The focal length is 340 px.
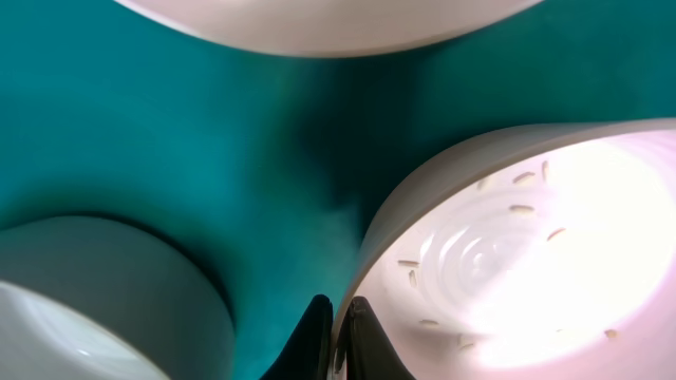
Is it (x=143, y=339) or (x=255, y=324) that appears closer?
(x=143, y=339)

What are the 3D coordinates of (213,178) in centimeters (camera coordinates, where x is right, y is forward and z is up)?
(-4.3, 11.6, 0.4)

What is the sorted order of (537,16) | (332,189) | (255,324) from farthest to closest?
(255,324), (332,189), (537,16)

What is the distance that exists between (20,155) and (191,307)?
8.1cm

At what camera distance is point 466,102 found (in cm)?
9.6

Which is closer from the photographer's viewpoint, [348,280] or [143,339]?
[143,339]

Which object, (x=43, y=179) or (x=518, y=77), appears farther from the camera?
(x=43, y=179)

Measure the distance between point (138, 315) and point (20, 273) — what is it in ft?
0.110

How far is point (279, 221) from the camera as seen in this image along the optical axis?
121 millimetres

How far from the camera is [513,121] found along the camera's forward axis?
0.097 meters

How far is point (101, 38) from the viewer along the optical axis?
100 mm

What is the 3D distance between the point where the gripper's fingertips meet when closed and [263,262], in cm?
4.4

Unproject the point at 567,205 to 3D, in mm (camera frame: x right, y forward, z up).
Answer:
(69, 102, -4)

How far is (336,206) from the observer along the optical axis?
0.116 metres

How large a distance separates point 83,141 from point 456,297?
139 millimetres

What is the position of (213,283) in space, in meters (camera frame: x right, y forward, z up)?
(-0.050, 0.137, -0.037)

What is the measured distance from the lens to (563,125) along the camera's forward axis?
0.314 ft

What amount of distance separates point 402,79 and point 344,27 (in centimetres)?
2.4

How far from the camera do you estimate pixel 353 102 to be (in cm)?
10.0

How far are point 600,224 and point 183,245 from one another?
0.143 m

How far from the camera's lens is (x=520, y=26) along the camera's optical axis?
0.285 feet

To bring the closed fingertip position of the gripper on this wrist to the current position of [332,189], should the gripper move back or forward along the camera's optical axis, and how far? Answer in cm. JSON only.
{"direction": "forward", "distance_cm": 1.8}

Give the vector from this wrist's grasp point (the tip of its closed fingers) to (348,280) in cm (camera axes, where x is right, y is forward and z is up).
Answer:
(0.4, 3.4, 0.0)

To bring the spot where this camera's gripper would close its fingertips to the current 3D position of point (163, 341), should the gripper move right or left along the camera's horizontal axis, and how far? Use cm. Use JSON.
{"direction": "left", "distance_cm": 5.4}

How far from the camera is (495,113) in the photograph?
0.097 meters

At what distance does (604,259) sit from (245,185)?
0.397 feet

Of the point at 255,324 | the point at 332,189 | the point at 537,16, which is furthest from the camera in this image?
the point at 255,324
